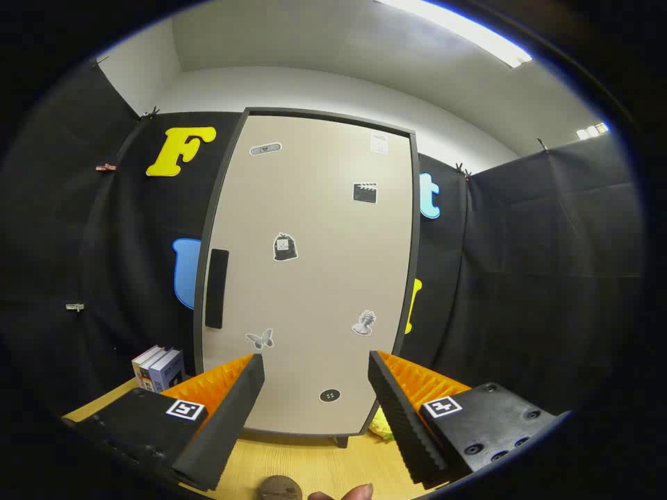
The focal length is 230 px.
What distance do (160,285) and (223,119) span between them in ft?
2.85

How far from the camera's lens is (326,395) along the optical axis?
375mm

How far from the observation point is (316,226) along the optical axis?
0.40 metres

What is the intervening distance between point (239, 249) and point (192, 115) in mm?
960

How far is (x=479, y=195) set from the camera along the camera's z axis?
996 millimetres

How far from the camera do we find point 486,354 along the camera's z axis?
724 millimetres

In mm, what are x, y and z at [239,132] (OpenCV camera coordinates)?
(-195, -294, 397)

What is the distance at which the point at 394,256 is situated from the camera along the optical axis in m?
0.42

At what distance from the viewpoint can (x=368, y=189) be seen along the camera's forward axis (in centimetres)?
42.6

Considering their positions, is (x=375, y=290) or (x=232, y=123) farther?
(x=232, y=123)

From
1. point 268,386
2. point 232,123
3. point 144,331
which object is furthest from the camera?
point 232,123

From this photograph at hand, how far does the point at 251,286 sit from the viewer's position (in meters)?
0.37

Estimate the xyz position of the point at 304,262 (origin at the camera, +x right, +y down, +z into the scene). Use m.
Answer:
(-0.050, 0.024, 0.393)

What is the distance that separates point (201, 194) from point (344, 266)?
0.69m

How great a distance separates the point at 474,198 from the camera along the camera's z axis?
1.03m

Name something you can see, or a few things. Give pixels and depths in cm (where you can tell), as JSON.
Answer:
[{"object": "tall shoe cabinet", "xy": [311, 278], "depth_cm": 39.2}, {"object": "black vertical bar handle", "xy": [216, 288], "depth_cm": 35.8}, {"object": "butterfly", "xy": [261, 340], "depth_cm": 36.6}, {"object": "clapperboard", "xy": [365, 193], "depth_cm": 42.4}, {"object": "light wooden table", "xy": [311, 462]}]

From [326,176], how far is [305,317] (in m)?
0.30

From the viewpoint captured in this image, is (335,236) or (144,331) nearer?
(335,236)
